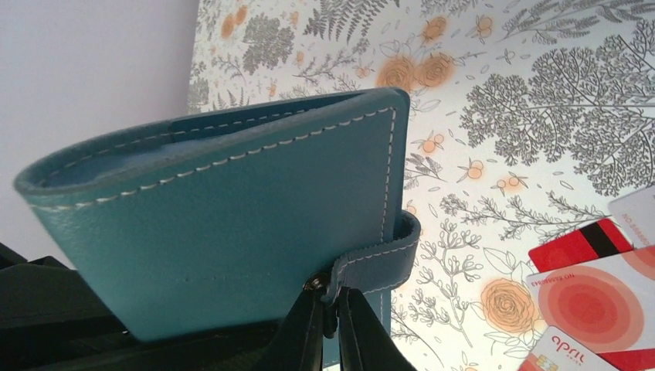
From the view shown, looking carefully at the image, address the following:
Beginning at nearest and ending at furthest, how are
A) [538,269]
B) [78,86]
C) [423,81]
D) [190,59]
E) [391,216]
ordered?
1. [391,216]
2. [538,269]
3. [423,81]
4. [78,86]
5. [190,59]

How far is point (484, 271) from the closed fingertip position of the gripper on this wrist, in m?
0.206

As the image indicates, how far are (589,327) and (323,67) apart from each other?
1.124 feet

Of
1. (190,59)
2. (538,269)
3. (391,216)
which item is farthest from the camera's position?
(190,59)

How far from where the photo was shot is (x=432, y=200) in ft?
0.959

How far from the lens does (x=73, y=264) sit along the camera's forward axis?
0.064 m

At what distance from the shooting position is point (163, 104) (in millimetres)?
662

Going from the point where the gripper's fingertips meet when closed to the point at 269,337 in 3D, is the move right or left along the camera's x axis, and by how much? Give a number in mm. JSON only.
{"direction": "left", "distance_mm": 19}

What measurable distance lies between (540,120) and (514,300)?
0.439 ft

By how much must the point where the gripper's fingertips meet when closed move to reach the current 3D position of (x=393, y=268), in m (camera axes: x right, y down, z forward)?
(0.018, -0.009, 0.009)

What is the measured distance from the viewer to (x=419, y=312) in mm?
296

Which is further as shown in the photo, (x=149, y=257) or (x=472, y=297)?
(x=472, y=297)

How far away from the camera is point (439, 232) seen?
0.941 ft

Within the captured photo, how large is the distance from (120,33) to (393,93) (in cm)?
69.3

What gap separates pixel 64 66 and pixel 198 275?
0.654 metres

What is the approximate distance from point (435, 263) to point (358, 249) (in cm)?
21.6

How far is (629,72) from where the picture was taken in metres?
0.207

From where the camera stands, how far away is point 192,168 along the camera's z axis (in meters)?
0.061

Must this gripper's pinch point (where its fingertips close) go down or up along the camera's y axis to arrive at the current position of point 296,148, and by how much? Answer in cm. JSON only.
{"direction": "up", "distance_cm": 4.2}

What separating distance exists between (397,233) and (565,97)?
0.206 metres

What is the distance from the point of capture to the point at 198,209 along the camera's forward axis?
6.6 cm

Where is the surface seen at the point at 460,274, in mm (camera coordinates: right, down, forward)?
(109, 71, 273)

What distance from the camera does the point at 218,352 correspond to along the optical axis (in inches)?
3.43

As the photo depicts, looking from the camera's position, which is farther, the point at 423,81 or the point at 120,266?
the point at 423,81

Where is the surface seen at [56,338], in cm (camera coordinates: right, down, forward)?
(-7.5, 4.1, 9.0)

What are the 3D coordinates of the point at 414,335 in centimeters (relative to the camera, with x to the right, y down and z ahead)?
(7.7, 13.3, 29.8)

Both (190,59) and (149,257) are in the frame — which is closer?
(149,257)
